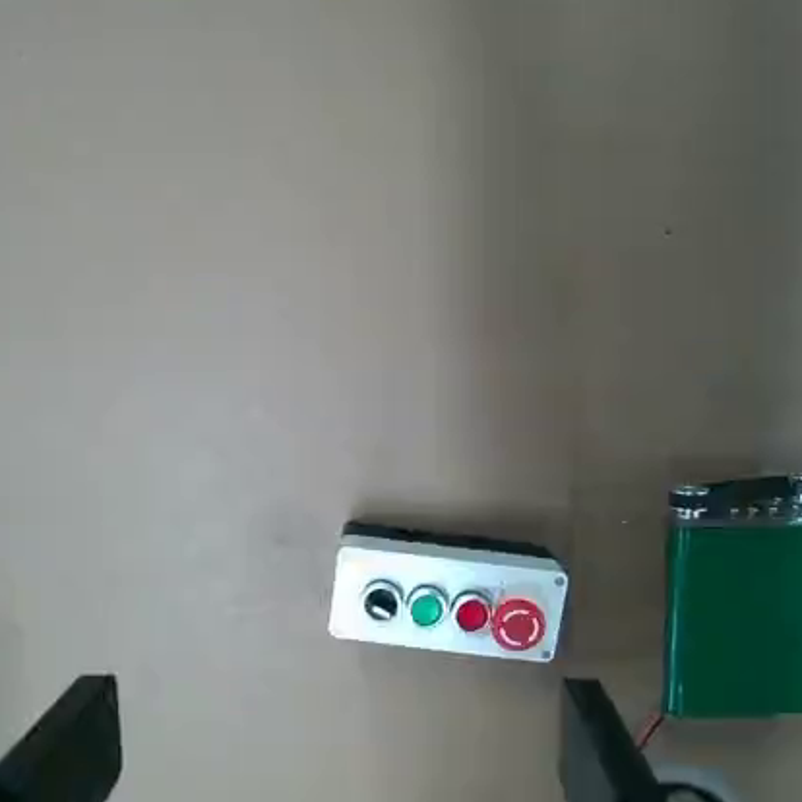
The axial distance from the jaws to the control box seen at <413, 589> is 383 millimetres.
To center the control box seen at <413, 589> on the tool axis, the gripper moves 23 millimetres to the right and 103 millimetres down.
